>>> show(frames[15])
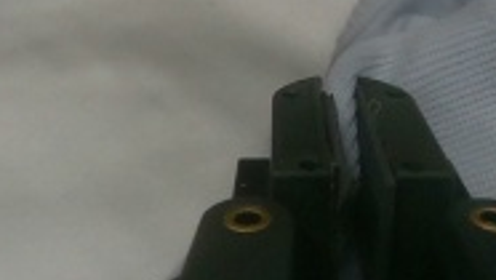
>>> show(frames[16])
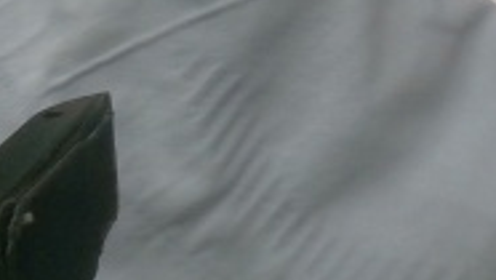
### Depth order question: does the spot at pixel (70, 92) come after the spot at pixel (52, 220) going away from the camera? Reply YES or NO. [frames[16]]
YES.

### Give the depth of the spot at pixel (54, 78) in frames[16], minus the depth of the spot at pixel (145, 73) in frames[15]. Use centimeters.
-6.9 centimeters.

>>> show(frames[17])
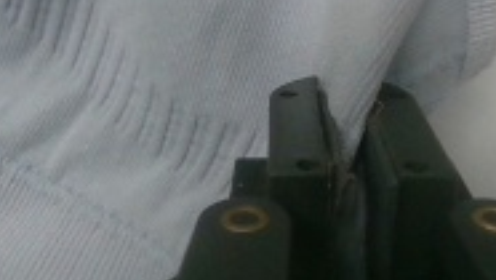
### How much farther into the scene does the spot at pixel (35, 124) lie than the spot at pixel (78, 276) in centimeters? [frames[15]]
3.8 centimeters.

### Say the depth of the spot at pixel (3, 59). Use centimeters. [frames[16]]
17.3 centimeters.

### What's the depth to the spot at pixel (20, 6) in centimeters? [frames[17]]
17.8 centimeters.

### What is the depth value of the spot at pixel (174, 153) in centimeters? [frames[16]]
16.4 centimeters.

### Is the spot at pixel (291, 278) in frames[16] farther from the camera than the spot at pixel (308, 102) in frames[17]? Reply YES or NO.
YES.

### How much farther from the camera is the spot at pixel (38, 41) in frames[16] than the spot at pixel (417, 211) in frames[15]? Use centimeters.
9.5 centimeters.

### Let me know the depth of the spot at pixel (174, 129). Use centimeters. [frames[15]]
21.8 centimeters.

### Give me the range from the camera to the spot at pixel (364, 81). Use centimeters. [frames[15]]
11.6 centimeters.

